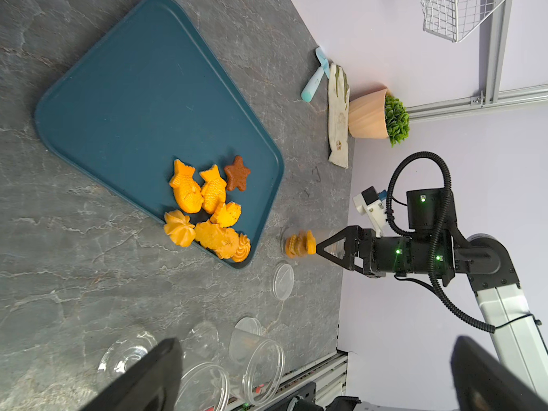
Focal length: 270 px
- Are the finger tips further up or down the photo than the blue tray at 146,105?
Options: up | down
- down
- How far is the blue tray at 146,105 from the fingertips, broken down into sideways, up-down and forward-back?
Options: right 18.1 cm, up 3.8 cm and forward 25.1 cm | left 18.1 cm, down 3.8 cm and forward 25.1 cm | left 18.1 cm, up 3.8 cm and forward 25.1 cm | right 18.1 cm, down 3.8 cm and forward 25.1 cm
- left 18.1 cm, up 3.8 cm and forward 25.1 cm
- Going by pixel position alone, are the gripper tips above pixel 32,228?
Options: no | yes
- no
